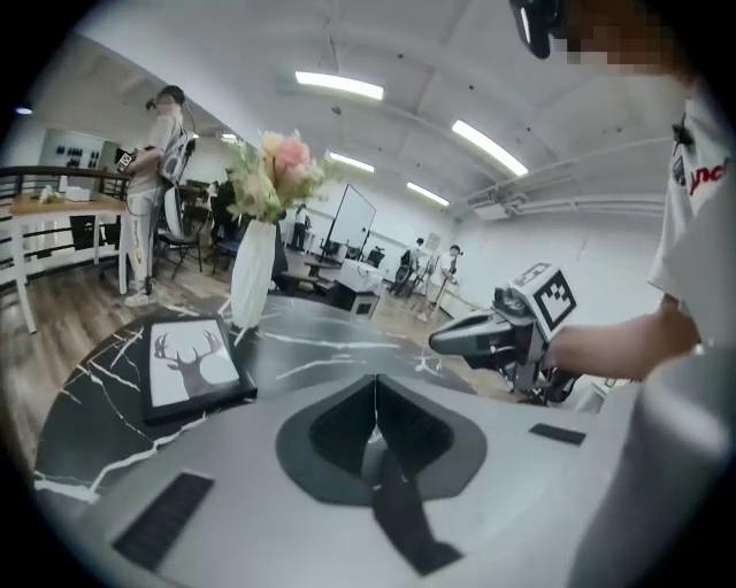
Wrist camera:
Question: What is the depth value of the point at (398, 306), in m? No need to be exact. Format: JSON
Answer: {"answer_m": 3.84}

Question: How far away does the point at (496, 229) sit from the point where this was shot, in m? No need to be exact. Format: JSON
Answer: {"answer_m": 3.77}

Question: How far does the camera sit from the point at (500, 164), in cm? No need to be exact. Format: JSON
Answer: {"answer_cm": 238}

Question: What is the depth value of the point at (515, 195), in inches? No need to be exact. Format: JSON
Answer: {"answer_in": 104}

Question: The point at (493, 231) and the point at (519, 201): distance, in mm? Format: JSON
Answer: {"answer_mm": 1331}

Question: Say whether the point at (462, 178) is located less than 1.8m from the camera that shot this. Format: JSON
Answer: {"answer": false}

